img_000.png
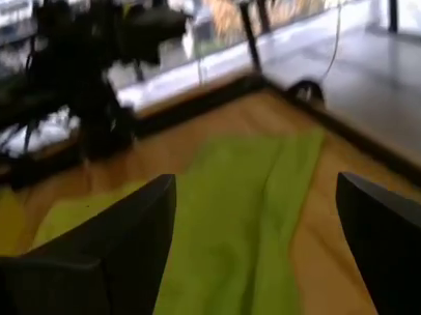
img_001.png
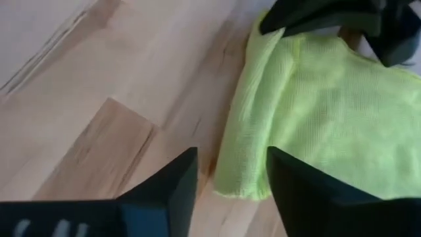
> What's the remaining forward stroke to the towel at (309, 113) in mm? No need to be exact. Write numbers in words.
Sixty-eight millimetres.
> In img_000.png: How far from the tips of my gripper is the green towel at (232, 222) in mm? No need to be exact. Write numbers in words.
Three hundred fifty-two millimetres.
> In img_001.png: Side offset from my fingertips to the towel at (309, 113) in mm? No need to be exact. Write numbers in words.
Sixty-seven millimetres to the right.
